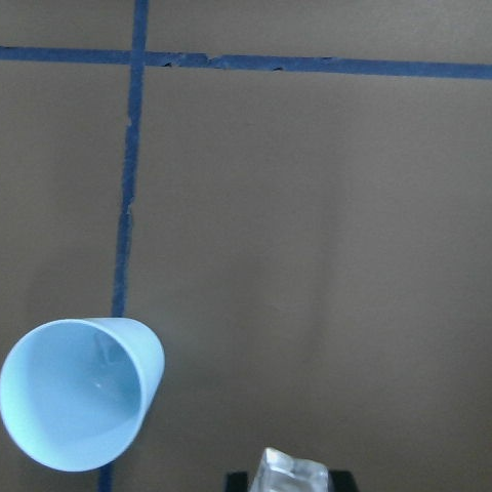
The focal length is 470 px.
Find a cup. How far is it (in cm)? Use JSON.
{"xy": [79, 379], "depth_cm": 30.9}
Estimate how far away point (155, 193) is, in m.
0.322
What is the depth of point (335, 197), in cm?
31.3
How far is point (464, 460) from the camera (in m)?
0.304
